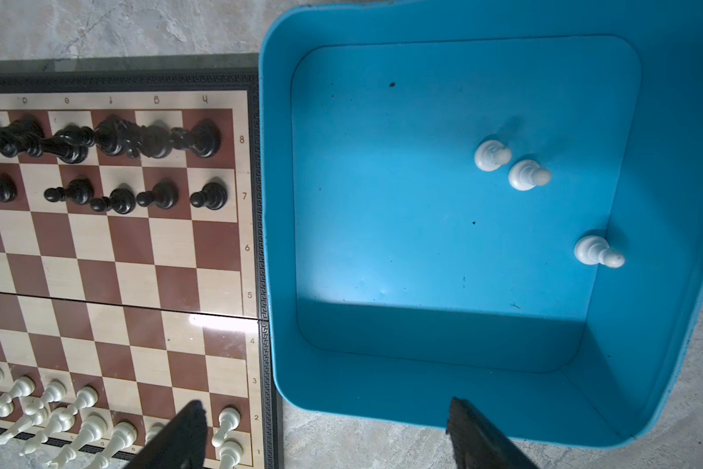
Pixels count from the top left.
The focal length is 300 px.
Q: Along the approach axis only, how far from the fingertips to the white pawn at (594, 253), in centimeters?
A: ~8.1 centimeters
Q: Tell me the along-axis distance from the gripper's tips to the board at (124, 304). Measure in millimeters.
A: ~117 millimeters
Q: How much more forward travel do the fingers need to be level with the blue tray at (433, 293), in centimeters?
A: ~9.9 centimeters
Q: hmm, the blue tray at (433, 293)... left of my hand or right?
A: Right
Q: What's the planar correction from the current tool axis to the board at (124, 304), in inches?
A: Left by 5.7 inches, then down by 1.8 inches
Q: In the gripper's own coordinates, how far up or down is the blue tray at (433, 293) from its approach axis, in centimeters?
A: Down by 2.6 centimeters
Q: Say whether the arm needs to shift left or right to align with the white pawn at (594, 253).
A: Right
